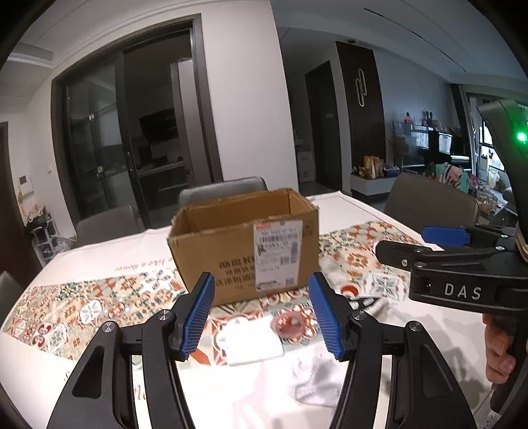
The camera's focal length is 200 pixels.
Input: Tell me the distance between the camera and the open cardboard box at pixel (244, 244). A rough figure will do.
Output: It's 30 cm away.
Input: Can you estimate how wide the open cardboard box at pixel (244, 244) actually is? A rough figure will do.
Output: Roughly 23 cm.
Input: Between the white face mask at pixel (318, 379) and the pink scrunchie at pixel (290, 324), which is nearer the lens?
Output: The white face mask sits closer.
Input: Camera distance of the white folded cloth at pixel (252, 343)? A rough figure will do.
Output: Looks like 26 cm.
